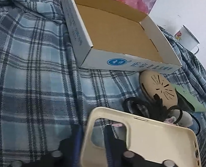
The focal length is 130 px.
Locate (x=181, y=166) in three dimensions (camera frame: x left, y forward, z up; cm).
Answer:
(-9.3, 11.0, -9.1)

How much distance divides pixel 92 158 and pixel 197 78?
0.425 meters

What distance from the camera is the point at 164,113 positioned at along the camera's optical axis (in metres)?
0.156

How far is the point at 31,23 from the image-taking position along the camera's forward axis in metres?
0.171

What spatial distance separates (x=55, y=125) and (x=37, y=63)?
0.262 feet

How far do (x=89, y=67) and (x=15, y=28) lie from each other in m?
0.118

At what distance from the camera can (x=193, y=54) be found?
48.7 centimetres

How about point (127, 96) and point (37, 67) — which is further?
point (127, 96)

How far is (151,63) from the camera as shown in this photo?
0.203 metres

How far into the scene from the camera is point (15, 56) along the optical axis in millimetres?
128

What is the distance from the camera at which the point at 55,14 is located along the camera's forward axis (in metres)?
0.190

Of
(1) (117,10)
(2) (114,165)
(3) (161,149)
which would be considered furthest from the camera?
(1) (117,10)

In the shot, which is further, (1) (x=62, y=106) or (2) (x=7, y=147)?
(1) (x=62, y=106)

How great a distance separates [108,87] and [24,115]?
108 mm

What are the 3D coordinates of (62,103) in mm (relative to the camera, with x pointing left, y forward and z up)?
(43, 136, -21)

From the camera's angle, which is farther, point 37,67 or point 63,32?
point 63,32

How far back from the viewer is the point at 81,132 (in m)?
0.108

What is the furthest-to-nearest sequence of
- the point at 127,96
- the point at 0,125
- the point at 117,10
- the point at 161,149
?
1. the point at 117,10
2. the point at 127,96
3. the point at 161,149
4. the point at 0,125

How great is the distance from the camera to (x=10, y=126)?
0.095 meters

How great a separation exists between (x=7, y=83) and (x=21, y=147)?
6.8cm

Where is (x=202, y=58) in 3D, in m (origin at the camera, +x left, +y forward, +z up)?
(-0.833, 0.862, 0.228)

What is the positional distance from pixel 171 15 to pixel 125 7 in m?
0.310

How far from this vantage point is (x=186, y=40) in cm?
44.2
